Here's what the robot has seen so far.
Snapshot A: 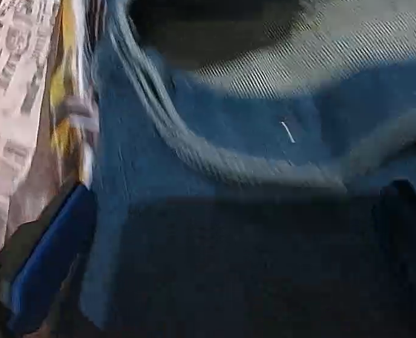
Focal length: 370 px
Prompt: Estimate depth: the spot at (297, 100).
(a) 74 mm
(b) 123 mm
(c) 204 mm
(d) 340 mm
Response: b

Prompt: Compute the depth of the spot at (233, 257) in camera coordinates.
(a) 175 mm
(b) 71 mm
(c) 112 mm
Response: c

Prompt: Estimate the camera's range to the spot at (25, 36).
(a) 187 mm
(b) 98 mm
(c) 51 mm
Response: a

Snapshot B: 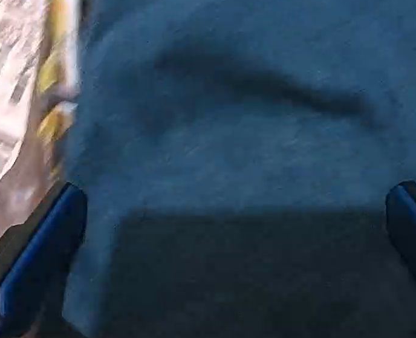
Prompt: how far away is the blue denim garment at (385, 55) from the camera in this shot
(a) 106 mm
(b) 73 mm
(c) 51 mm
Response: a

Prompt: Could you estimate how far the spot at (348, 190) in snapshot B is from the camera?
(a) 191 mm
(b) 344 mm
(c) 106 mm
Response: c

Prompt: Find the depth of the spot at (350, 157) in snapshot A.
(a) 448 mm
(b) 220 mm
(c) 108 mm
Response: c

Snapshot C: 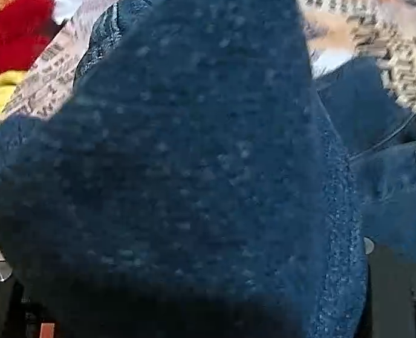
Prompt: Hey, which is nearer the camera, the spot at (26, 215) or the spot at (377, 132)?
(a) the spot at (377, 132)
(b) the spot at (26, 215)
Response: b

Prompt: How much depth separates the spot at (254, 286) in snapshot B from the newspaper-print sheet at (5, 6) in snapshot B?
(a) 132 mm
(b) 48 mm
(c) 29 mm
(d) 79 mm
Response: d

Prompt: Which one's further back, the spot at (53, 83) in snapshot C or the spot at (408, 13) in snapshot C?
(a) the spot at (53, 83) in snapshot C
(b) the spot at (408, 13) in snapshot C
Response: b

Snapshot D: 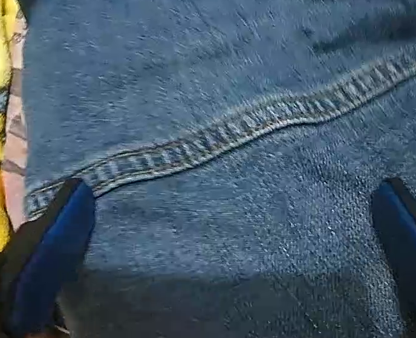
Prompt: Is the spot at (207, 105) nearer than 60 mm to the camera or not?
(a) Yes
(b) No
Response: b

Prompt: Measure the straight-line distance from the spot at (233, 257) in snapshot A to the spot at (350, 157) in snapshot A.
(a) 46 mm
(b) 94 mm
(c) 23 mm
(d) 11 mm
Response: a

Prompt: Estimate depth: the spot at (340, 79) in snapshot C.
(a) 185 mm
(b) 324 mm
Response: b

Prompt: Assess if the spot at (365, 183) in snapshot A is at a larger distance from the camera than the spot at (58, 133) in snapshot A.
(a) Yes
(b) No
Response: b

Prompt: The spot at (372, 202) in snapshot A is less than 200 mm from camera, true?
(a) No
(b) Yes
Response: b

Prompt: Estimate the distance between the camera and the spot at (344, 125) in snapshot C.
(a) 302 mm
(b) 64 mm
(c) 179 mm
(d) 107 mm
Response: a

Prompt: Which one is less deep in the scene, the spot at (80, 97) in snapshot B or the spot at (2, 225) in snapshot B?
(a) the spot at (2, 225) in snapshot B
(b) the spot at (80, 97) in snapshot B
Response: b

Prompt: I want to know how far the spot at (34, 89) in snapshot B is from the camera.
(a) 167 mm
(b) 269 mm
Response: a

